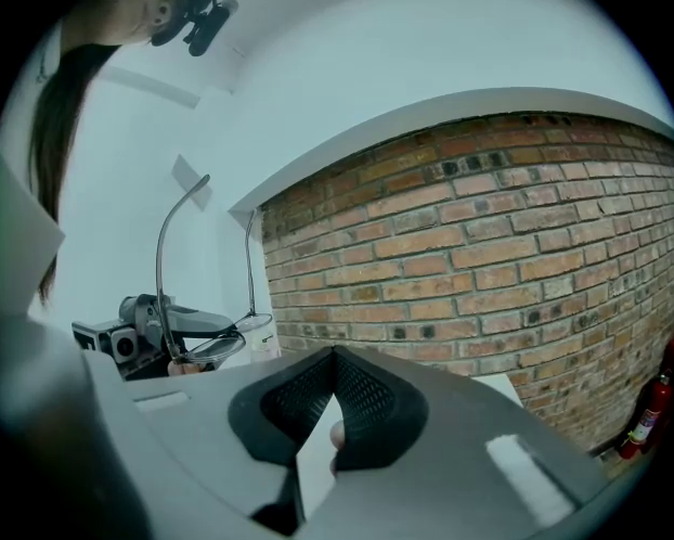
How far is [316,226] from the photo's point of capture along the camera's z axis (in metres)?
0.546

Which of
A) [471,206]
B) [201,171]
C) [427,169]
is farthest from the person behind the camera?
[201,171]

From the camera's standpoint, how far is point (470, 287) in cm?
33.6

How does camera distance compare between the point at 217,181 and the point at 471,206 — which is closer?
the point at 471,206

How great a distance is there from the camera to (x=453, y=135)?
0.330 m

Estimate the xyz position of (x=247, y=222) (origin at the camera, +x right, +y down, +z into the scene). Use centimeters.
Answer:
(-39.6, -20.9, 65.9)

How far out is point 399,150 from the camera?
40.7cm

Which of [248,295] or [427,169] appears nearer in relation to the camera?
[427,169]

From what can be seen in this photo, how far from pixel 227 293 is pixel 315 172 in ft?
1.870

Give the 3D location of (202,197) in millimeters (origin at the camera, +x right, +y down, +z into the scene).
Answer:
(-548, -292, 522)

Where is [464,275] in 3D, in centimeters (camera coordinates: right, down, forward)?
(31.3, 1.5, 34.3)

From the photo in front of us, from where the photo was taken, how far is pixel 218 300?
53.8 centimetres

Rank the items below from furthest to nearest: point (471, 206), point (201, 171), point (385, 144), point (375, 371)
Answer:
point (201, 171)
point (385, 144)
point (471, 206)
point (375, 371)

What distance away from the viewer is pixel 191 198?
1.610 ft

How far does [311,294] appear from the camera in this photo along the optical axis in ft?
1.849

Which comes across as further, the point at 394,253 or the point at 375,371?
the point at 394,253

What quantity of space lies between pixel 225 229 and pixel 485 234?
872 mm

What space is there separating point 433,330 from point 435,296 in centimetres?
9.0

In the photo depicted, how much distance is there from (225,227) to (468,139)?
89.8cm

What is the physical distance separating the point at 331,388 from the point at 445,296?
384mm

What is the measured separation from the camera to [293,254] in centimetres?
60.3

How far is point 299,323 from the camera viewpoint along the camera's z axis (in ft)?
1.969

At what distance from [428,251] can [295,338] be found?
1.856ft
